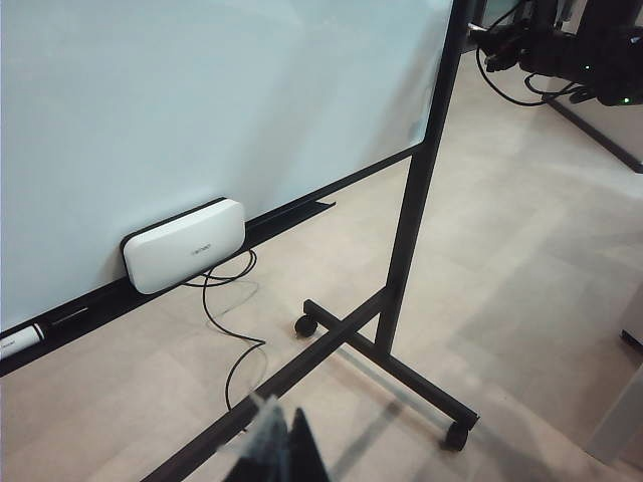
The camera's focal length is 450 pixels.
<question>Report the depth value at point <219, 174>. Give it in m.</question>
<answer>0.477 m</answer>
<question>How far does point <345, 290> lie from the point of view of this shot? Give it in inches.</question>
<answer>58.6 in</answer>
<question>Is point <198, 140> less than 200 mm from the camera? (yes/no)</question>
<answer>no</answer>
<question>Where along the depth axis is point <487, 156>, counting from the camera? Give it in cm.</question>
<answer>247.8 cm</answer>
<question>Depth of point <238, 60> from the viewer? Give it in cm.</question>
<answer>43.4 cm</answer>
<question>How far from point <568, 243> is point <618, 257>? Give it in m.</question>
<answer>0.181 m</answer>
